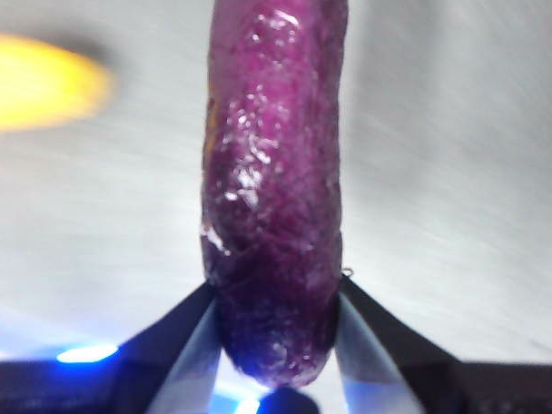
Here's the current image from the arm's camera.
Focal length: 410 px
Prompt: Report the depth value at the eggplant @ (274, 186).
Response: 9.5 centimetres

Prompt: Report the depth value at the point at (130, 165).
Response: 24.0 centimetres

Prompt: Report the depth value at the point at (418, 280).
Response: 20.8 centimetres

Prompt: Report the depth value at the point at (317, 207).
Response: 9.7 centimetres

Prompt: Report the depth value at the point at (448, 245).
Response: 20.2 centimetres

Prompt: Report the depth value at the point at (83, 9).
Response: 23.2 centimetres

